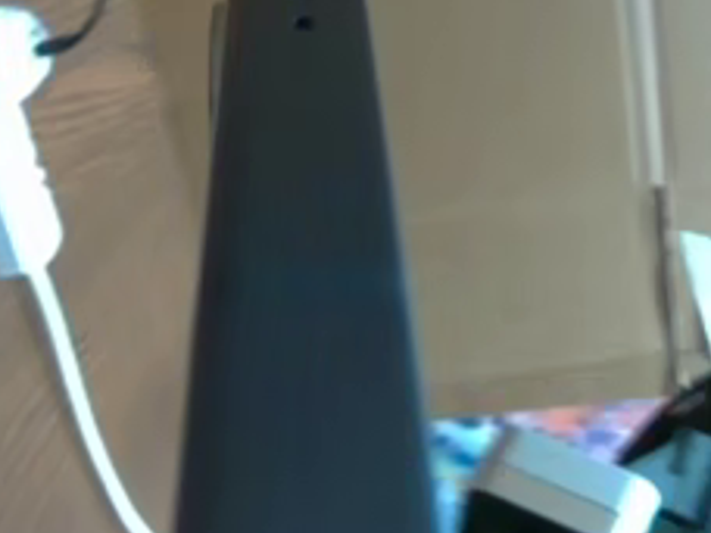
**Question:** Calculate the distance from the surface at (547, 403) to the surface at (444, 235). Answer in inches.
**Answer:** It comes to 8.3 in.

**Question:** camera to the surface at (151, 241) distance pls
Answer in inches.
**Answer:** 34.6 in from the camera.

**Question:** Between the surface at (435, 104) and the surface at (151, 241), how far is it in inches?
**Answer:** Approximately 11.4 in.

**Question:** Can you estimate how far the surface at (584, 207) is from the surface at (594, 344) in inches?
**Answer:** Roughly 5.6 in.

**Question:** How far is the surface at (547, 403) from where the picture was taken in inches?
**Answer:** 41.2 in from the camera.

